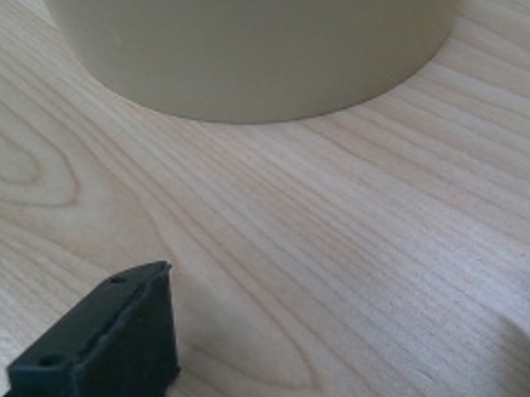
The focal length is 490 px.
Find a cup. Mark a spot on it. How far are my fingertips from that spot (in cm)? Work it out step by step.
Where the fingertips would meet: at (355, 280), depth ≈ 11.2 cm
Cup: at (243, 54), depth ≈ 11.3 cm
Ahead = object depth - fingertip depth = 11.3 - 11.2 = 0.1 cm
Right of the fingertips ≈ -2.6 cm
Down from the fingertips ≈ -5.3 cm
Distance = √(ahead² + right² + down²) = √(0.1² + (-2.6)² + (-5.3)²) = 5.9 cm
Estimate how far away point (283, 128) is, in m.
0.133
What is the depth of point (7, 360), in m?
0.102
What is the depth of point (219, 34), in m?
0.108
